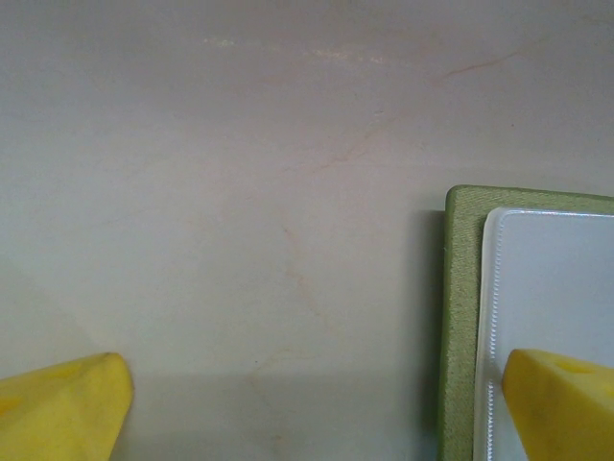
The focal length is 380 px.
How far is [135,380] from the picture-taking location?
95 millimetres

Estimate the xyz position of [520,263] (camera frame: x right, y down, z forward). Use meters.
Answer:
(0.059, 0.009, 0.104)

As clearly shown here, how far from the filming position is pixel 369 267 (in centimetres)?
10.5

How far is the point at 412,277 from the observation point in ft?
0.350

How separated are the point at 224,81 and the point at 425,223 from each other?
0.068m

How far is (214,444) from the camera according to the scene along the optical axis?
0.098 meters

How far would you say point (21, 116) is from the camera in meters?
0.092

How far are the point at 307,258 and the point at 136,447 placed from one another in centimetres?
6.5

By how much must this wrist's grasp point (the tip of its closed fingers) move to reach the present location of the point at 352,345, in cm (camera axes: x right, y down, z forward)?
(1.1, -0.3, 1.0)

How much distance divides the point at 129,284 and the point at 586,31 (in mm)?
155

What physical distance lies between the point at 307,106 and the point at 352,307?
0.057 m

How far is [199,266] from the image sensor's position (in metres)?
0.098

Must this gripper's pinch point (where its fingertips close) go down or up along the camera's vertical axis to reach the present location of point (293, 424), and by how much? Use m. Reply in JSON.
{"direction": "down", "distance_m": 0.017}

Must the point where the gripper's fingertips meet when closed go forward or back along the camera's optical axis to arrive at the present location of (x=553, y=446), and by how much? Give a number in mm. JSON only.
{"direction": "back", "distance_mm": 18}

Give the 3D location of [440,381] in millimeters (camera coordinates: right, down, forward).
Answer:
(35, 40, 98)

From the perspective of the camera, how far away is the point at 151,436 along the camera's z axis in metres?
0.095

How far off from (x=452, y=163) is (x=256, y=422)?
0.090 metres

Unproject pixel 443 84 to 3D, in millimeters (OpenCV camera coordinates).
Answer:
(40, -43, 110)

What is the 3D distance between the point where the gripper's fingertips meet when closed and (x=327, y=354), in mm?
10

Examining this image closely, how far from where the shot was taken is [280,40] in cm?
10.2

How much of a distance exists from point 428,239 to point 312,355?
0.151 feet

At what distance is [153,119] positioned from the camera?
9.7 cm
